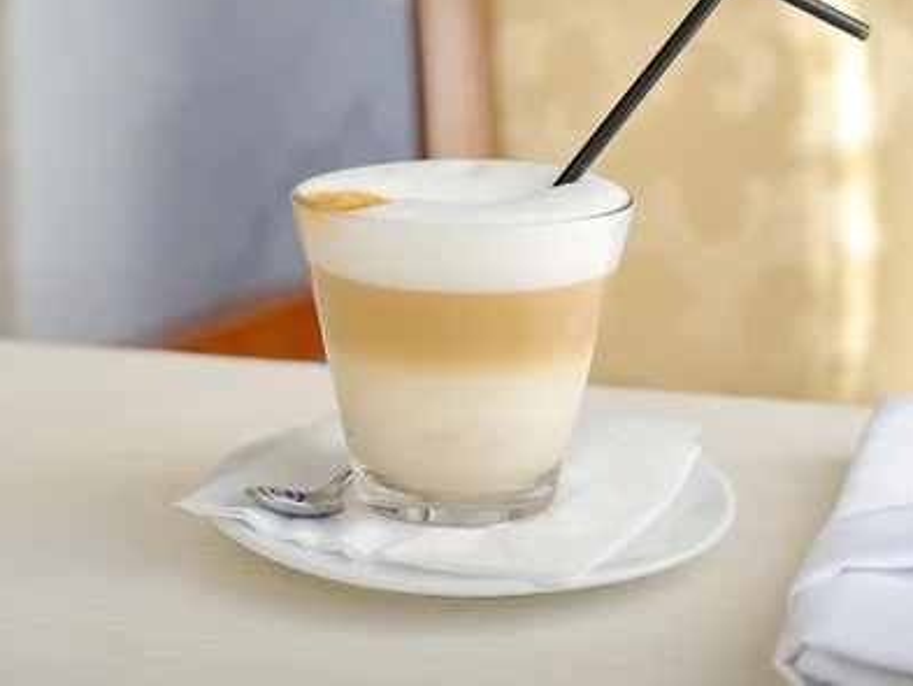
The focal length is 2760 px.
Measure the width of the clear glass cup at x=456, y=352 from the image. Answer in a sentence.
The physical width of the clear glass cup at x=456, y=352 comes out to 9.8cm.

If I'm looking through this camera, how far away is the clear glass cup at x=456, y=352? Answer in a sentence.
Measured from the camera, the clear glass cup at x=456, y=352 is 74.3cm away.

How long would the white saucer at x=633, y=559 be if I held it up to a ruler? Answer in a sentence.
Measured along its longest side, the white saucer at x=633, y=559 is about 13.4cm.

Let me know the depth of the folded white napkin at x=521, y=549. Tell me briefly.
The depth of the folded white napkin at x=521, y=549 is 71.7cm.

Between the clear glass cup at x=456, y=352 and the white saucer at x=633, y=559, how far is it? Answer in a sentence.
The straight-line distance between the white saucer at x=633, y=559 and the clear glass cup at x=456, y=352 is 7.3cm.

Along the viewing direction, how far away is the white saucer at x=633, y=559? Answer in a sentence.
The white saucer at x=633, y=559 appears at a camera distance of 72.2cm.

